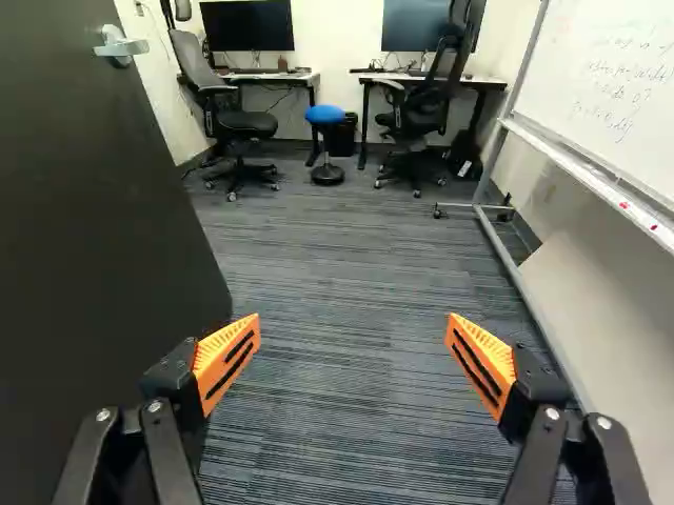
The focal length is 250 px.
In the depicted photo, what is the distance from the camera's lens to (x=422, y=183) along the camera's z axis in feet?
7.767

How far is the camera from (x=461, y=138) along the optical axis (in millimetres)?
2584

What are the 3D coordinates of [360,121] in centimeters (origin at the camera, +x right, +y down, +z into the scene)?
(16.8, -161.0, 284.8)

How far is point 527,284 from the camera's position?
4.286 ft

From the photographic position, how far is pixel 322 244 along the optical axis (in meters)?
1.664

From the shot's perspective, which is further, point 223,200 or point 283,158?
point 283,158

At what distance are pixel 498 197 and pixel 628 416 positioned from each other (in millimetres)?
1706

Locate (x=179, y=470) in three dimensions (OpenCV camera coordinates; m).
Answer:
(-0.055, 0.069, 0.081)

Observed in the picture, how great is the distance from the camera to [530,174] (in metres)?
1.681

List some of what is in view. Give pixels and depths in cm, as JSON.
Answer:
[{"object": "blue stool", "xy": [324, 117], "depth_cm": 194.3}, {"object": "whiteboard", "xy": [615, 95], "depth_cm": 78.4}, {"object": "dark door", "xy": [84, 210], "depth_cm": 42.7}]

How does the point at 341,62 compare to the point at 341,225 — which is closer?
the point at 341,225

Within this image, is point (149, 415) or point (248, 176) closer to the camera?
point (149, 415)

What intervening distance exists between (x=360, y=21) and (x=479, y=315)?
2725mm

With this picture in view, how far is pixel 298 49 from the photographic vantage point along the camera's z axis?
2.466 meters

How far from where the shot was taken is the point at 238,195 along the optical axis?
2.162 m

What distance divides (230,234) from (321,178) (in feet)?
3.180

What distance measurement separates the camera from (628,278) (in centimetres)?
82.9

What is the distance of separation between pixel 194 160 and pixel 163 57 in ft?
2.841
